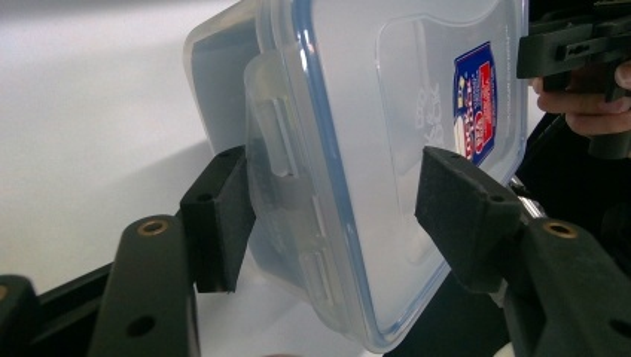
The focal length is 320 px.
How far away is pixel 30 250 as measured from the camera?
4.54 inches

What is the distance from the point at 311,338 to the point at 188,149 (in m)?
0.110

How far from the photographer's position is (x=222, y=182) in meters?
0.084

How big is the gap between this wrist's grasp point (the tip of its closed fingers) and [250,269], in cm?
7.5

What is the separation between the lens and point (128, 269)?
2.37 inches

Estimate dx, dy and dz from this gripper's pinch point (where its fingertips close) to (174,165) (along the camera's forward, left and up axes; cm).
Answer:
(4.7, 7.2, 0.2)

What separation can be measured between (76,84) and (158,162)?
0.167ft

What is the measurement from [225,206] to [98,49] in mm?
134

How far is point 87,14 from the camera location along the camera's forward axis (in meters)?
0.163

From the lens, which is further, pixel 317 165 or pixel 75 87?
pixel 75 87

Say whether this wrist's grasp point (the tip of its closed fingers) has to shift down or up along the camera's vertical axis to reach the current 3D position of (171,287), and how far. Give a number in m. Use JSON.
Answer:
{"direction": "down", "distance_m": 0.024}

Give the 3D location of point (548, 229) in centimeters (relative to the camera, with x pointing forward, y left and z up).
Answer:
(6.8, -4.9, -1.1)

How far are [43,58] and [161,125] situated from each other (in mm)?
56

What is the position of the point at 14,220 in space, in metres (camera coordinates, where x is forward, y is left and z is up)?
(0.116, 0.109, -0.015)

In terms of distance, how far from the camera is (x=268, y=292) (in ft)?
0.500

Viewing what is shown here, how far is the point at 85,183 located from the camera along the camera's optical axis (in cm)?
13.2

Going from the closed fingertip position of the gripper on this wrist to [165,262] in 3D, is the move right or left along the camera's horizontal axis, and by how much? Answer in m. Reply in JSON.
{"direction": "left", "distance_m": 0.034}

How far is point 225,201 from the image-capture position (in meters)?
0.082

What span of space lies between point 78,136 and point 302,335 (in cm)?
13.4

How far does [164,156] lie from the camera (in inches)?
6.05

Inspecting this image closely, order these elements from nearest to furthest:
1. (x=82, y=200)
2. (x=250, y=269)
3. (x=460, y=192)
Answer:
(x=460, y=192)
(x=82, y=200)
(x=250, y=269)

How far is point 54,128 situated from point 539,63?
0.244 meters

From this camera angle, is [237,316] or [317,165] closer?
[317,165]

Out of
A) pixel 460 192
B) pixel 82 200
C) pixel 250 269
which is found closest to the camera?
pixel 460 192

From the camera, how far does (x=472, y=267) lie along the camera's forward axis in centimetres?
8.0

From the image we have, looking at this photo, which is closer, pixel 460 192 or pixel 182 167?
pixel 460 192

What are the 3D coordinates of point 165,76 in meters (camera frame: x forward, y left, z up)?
(0.171, 0.080, 0.054)
